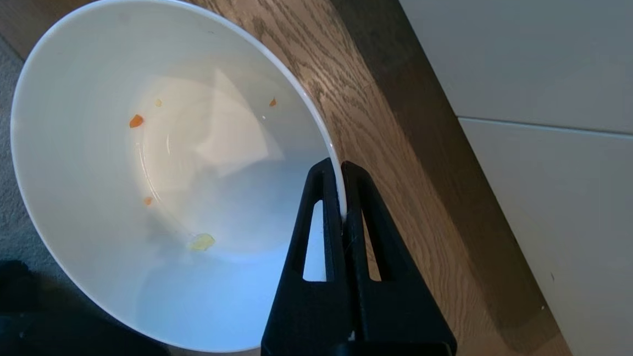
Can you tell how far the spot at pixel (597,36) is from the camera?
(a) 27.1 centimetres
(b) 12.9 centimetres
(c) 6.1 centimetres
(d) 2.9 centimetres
(a)

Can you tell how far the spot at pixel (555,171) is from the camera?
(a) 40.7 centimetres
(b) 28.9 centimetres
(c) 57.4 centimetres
(a)

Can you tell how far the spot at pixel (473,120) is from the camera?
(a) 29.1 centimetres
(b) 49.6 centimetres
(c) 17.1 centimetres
(b)

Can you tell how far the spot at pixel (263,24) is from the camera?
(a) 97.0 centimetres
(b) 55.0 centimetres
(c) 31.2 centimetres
(b)

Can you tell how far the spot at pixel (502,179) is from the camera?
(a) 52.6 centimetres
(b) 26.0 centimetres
(a)

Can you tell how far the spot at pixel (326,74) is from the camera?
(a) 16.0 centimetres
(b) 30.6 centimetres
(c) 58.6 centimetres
(c)

